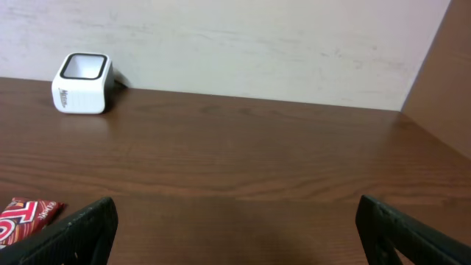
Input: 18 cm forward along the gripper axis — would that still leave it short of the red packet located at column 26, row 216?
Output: Nope.
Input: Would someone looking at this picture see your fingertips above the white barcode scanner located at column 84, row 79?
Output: Nope.
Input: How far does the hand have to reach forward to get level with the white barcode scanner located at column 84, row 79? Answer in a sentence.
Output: Looking down the gripper's axis, the fingertips are behind the white barcode scanner located at column 84, row 79 by 35.2 cm.
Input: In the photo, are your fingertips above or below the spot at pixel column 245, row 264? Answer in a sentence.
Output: In the photo, the fingertips are above the spot at pixel column 245, row 264.
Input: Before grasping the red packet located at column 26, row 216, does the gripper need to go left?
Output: Yep.
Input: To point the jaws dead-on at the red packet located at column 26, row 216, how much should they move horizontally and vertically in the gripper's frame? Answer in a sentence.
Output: The in-plane displacement from the gripper axis to the red packet located at column 26, row 216 amounts to 21.1 cm left and 10.8 cm down.
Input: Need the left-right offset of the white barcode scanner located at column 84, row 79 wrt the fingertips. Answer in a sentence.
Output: The arm's lateral step to align the jaws with the white barcode scanner located at column 84, row 79 is 27.0 cm left.
